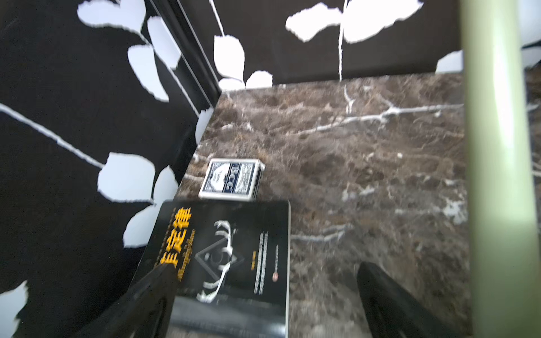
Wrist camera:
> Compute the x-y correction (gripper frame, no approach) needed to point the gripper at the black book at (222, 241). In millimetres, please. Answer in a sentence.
To center the black book at (222, 241) on the tool axis, the gripper moves 58 mm left and 115 mm down.
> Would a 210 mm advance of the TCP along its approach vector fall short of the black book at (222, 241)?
no
